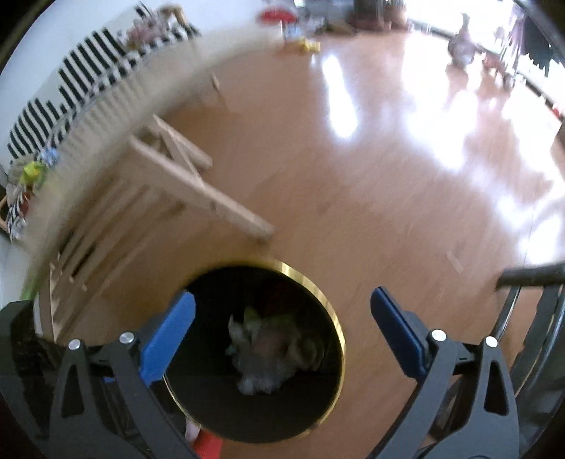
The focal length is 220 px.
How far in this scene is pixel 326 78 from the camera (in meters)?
0.87

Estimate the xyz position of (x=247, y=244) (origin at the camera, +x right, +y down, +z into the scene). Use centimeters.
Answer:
(-9.6, 3.5, 56.3)

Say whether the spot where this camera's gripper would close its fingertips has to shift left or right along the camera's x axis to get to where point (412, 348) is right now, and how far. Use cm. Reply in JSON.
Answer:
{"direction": "right", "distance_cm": 5.1}

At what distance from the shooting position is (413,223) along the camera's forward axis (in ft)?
1.61

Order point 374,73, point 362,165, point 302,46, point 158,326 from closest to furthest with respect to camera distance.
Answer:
point 158,326 → point 362,165 → point 374,73 → point 302,46

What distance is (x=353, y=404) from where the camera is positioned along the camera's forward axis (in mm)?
341

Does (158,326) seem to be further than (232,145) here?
No

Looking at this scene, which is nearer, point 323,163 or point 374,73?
point 323,163

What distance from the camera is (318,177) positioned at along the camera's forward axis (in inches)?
24.00

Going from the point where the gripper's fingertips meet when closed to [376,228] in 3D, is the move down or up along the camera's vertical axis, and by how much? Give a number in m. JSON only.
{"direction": "up", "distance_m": 0.043}

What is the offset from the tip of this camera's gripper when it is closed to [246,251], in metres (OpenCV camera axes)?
(-0.097, 0.015, 0.427)

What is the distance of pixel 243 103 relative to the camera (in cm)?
88.8

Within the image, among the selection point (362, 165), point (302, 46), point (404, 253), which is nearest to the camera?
point (404, 253)

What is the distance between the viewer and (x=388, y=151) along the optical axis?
600mm

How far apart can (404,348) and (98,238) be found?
693 millimetres

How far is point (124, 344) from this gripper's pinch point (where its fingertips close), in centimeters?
9.5

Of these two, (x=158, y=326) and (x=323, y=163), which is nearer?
(x=158, y=326)

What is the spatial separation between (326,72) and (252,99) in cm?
42.3

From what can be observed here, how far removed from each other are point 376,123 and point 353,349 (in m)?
0.72

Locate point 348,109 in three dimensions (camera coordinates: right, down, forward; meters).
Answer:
(0.253, -0.479, 0.726)

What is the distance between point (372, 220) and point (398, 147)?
11.78 inches

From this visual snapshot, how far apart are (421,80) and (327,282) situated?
3.795ft

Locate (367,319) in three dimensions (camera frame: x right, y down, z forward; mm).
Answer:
(186, 194, 426)

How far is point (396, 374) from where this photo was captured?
35.1 cm

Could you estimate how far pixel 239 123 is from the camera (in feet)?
2.67

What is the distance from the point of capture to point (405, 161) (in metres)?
0.57

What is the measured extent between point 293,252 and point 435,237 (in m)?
0.38
